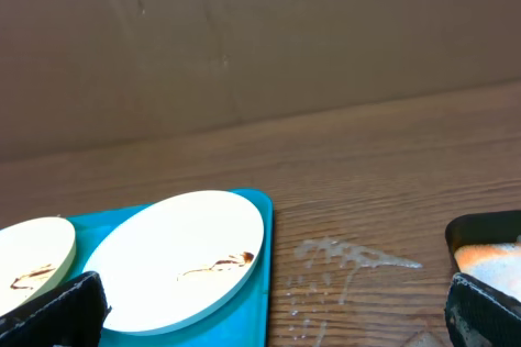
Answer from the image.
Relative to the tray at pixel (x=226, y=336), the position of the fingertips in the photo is higher.
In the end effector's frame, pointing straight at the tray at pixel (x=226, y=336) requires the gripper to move down.
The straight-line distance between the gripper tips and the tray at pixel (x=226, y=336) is 22 centimetres.
